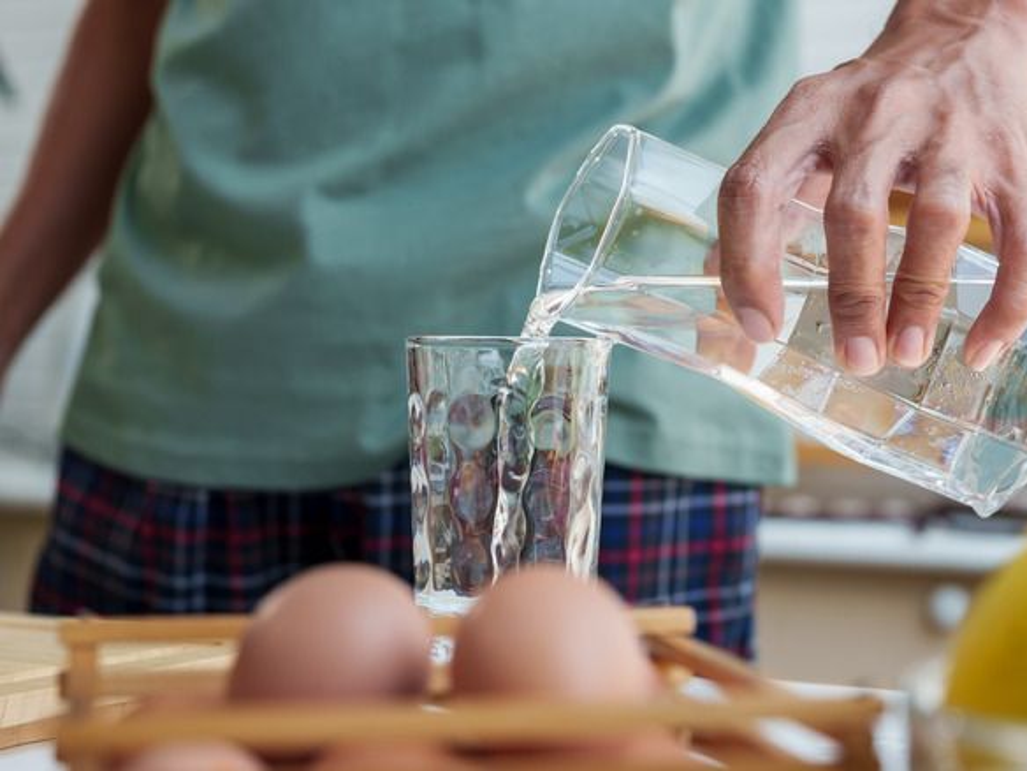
Query: Of the two, the drinking glass and the glass pitcher, which is closest to the camera?
Result: drinking glass
Query: Of the two, the plaid pajama pants and the wooden slat located at 445,722, which is closest to the camera?
Result: wooden slat
Query: Of the two, the brown egg located at 554,653 and the point at 560,20, which is closest to the camera?
Result: brown egg located at 554,653
Query: What is the distance between the camera and the point at 586,64? Answer in centimeters. Just the number.
Result: 102
